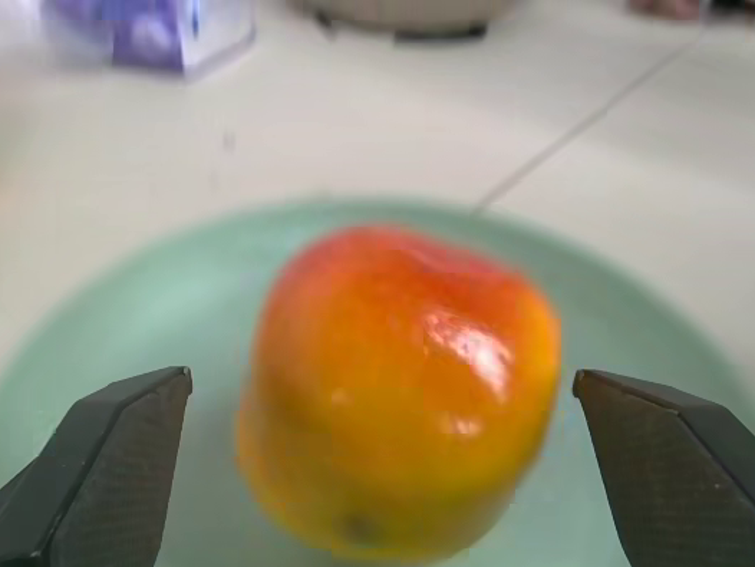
Query: Tell me the distance from the viewpoint to the fruit.
Result: Approximately 90mm.
Query: Tell me if the fruit is wider than 20mm.
Result: Yes.
